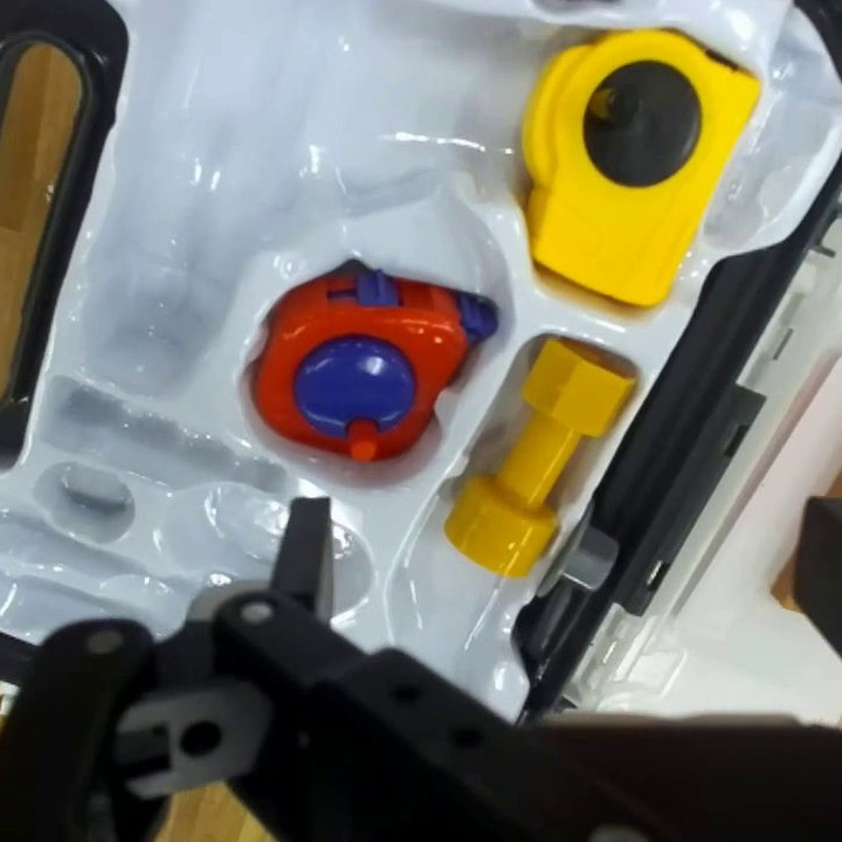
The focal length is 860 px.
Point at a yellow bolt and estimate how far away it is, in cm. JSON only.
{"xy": [499, 524], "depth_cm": 23.6}
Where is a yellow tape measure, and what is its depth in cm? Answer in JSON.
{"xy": [640, 103], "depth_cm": 20.4}
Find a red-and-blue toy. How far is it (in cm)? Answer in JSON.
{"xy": [375, 335], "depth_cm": 23.2}
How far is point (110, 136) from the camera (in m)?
0.224
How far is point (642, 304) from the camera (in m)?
0.227
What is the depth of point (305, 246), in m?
0.232
